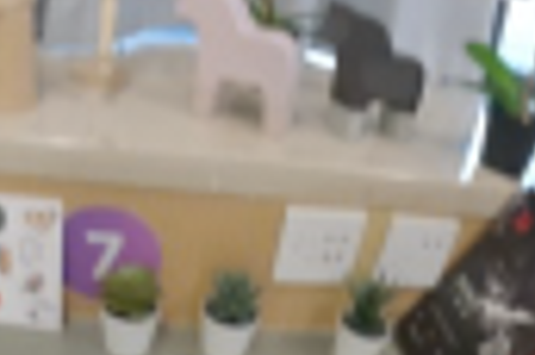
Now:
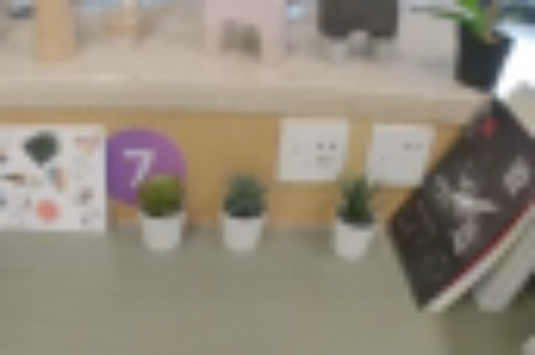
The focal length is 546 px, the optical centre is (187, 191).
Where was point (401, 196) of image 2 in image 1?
[412, 298]
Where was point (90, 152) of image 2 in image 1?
[43, 231]
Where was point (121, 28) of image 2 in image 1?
[91, 77]
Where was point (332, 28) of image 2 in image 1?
[348, 96]
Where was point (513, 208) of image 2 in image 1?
out of view
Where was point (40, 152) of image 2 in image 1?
out of view
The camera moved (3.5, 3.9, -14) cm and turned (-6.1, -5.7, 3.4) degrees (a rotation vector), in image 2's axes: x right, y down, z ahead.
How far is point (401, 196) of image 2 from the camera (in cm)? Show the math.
Same point in image 1: (412, 298)
Lens distortion: too large to triangulate
Depth by eye ≈ 73.1 cm
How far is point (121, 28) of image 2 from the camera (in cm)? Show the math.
Same point in image 1: (91, 77)
Lens distortion: too large to triangulate
Depth by eye ≈ 78.2 cm
